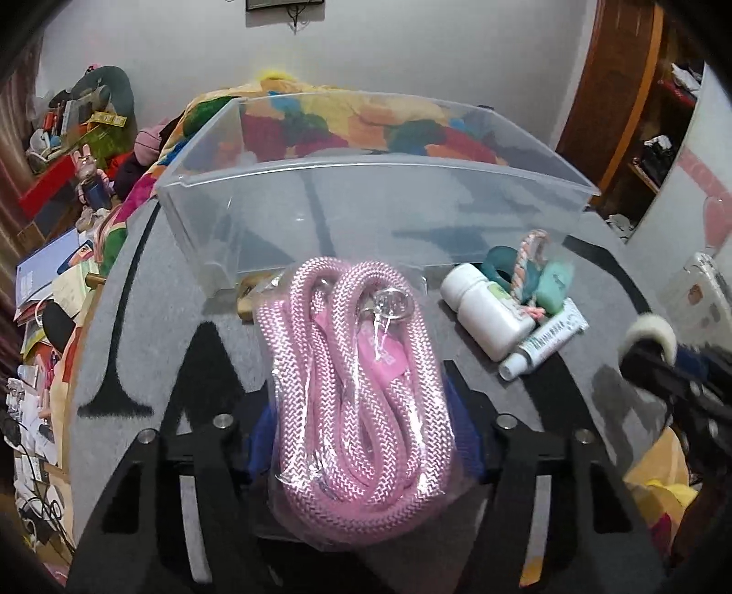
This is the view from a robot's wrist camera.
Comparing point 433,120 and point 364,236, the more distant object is point 433,120.
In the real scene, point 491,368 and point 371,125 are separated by 22.4 centimeters, point to point.
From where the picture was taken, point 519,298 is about 13.7 centimeters away.
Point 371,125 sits 22.6 centimeters from the camera.
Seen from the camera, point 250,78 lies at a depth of 111.0 centimeters.
